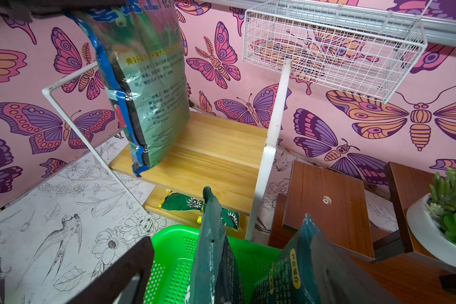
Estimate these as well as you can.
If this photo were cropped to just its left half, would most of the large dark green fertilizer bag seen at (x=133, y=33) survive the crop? yes
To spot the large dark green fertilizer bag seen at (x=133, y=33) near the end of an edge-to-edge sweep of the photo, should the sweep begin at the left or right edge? right
